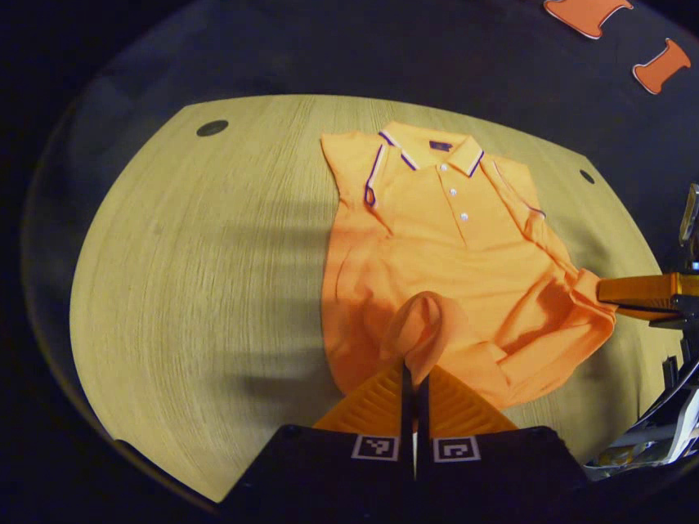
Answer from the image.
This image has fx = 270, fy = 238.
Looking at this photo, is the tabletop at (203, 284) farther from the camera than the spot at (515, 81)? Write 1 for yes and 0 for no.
0

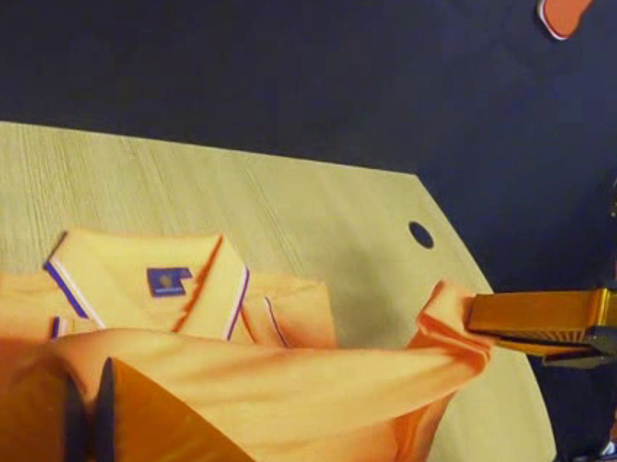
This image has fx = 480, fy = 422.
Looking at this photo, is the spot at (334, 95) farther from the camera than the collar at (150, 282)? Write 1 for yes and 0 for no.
1

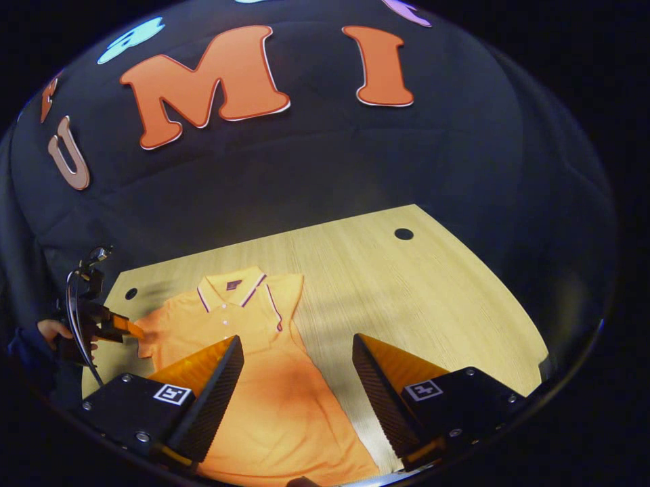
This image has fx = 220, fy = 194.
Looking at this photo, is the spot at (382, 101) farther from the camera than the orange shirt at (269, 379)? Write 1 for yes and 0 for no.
1

